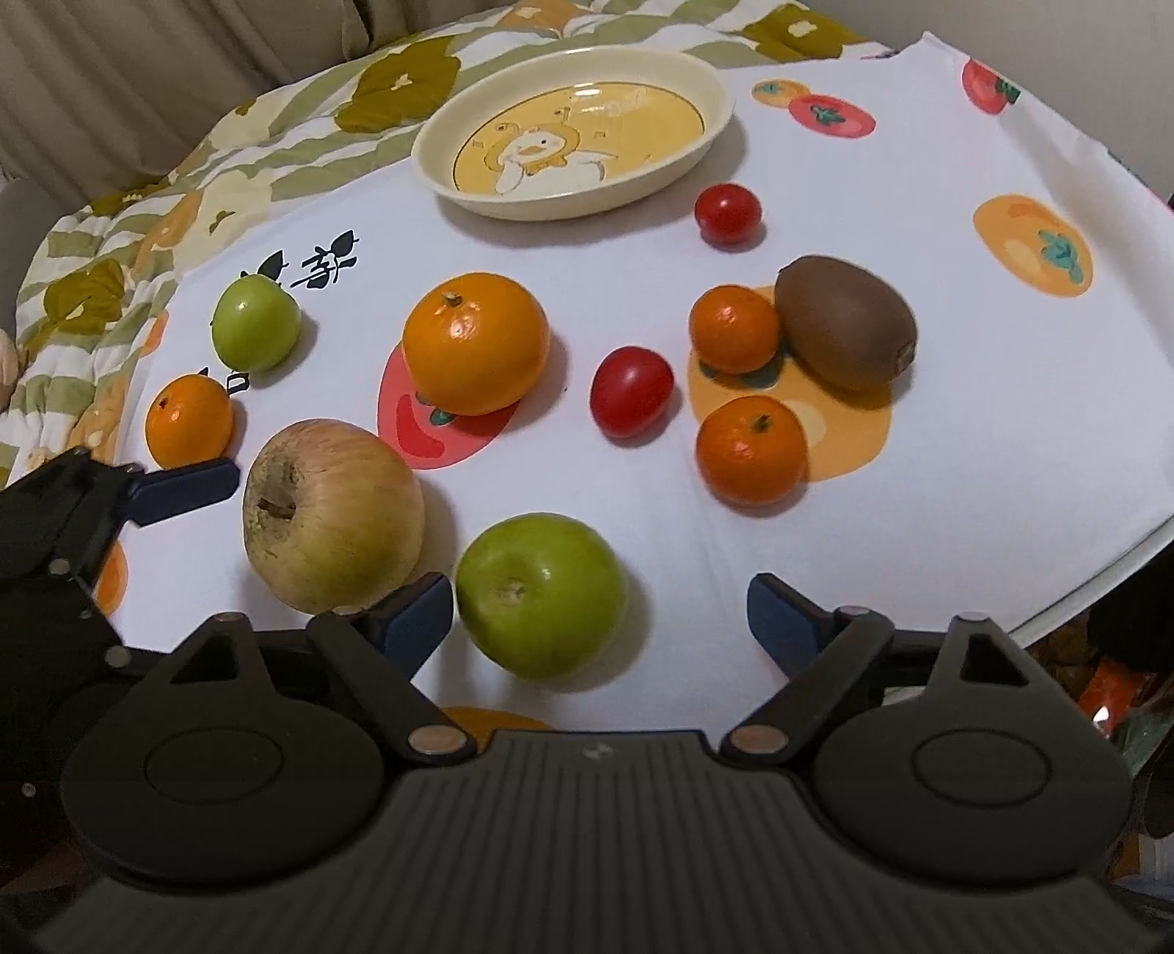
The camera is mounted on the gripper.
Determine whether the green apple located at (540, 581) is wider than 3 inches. No
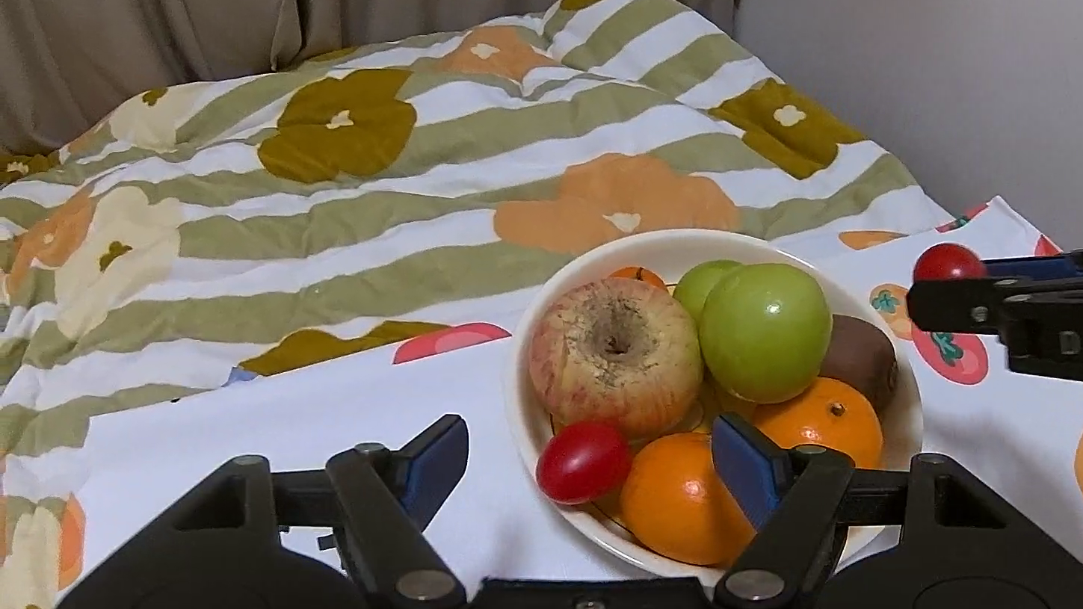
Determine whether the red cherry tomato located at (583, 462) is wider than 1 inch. Yes
